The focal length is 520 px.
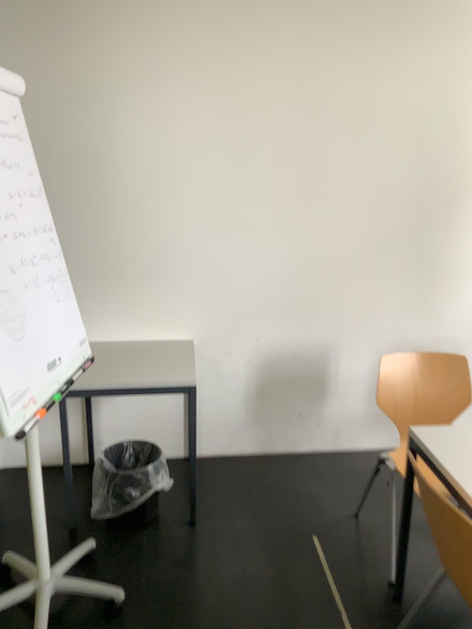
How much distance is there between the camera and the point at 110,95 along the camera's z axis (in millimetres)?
2539

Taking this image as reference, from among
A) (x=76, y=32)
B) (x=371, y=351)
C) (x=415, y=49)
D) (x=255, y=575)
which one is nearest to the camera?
(x=255, y=575)

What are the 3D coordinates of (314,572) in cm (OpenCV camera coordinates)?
(33, 110, 216)

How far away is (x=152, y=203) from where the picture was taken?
2.69 meters

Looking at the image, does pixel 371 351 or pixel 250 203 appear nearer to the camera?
pixel 250 203

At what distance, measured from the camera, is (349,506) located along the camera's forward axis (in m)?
2.60

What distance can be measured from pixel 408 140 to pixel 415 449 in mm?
1706

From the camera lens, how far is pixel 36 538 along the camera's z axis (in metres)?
1.89

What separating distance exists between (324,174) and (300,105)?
0.37 m

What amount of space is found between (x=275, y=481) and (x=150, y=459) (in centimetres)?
75

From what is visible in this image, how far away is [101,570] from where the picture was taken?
6.96ft

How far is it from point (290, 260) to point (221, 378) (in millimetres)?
772

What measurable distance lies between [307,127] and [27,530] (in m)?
2.37

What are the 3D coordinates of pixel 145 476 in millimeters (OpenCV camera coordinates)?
(-415, 780, 2406)

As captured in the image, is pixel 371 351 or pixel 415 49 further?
pixel 371 351

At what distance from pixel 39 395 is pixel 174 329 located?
1318 millimetres

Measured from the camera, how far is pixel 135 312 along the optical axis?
2820 millimetres

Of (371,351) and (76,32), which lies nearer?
(76,32)

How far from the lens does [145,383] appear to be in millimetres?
2348

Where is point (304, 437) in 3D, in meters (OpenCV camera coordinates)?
(0.42, 0.78, 3.12)

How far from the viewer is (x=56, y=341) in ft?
5.87

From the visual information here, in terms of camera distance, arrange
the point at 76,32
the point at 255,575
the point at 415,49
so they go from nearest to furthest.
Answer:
the point at 255,575 → the point at 76,32 → the point at 415,49

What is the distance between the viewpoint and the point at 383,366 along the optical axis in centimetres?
240
